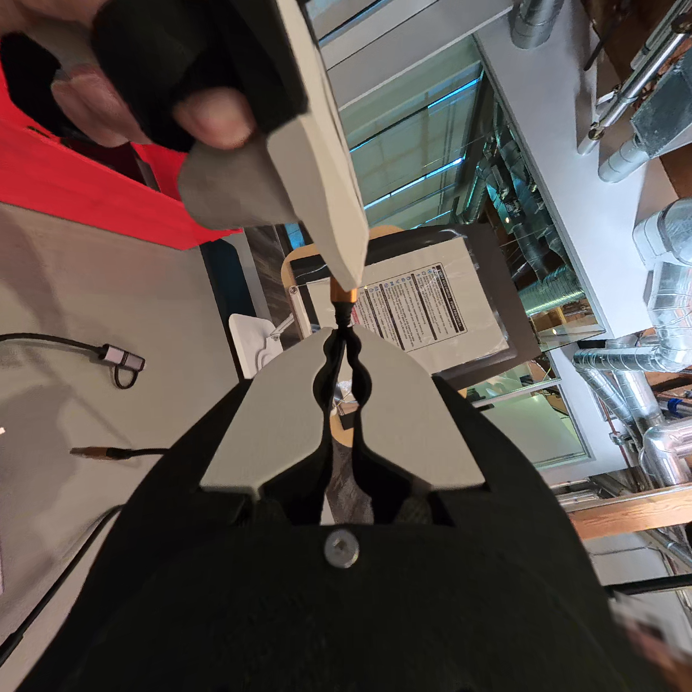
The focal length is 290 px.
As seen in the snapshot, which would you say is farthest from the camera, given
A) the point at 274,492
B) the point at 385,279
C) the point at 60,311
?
the point at 385,279

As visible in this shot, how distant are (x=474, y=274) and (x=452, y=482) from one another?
1.627ft

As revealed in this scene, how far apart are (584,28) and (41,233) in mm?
3930

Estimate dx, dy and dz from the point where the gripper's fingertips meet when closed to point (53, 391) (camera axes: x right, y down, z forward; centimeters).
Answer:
(-24.6, 4.5, 10.0)

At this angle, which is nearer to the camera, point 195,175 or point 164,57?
point 164,57

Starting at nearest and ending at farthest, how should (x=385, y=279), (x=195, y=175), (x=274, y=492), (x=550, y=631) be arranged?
(x=550, y=631) → (x=274, y=492) → (x=195, y=175) → (x=385, y=279)

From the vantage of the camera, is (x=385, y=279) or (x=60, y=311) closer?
(x=60, y=311)

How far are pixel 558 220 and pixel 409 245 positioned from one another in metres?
2.714

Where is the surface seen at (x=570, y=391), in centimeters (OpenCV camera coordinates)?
(268.7, 54.1, 347.2)

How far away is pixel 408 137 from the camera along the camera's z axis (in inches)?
162.61

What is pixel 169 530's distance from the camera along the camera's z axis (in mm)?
56

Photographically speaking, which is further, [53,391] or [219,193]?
[53,391]

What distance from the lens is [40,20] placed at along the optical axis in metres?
0.089

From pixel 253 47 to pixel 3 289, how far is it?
0.308 metres

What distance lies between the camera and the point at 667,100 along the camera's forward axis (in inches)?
64.54

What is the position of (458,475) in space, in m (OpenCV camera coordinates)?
(0.026, 0.030, 0.066)

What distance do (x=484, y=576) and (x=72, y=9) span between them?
0.531ft

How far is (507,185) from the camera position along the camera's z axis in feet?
12.072

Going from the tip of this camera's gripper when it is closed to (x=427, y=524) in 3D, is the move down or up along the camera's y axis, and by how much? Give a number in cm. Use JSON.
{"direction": "down", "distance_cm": 4.1}

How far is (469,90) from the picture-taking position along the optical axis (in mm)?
3677

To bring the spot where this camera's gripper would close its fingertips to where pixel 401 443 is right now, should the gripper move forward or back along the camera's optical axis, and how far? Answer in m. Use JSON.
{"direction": "back", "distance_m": 0.071}

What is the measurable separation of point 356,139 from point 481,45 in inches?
65.28

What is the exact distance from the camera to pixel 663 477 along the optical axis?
2418 mm

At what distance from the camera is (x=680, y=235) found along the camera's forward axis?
190.5cm

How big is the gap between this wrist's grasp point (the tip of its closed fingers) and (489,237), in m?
0.587

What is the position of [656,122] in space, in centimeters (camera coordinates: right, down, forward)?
(186.8, -134.5, 174.9)

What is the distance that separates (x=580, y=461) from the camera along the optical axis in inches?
134.88
